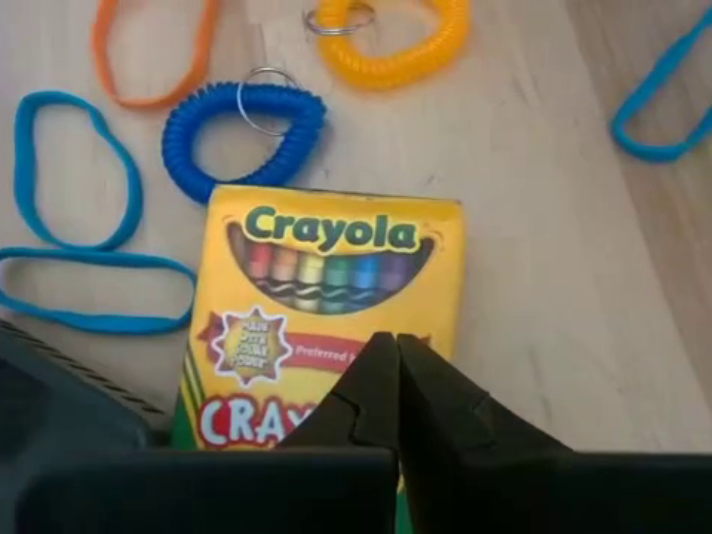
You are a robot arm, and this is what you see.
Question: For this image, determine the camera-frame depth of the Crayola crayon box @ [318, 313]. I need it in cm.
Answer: 12.7 cm

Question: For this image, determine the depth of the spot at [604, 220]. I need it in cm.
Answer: 15.0 cm

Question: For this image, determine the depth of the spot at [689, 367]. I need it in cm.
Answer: 13.9 cm

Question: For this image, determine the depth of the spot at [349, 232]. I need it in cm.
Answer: 13.1 cm

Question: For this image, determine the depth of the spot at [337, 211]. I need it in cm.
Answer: 13.2 cm

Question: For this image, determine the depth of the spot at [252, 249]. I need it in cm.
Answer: 13.3 cm

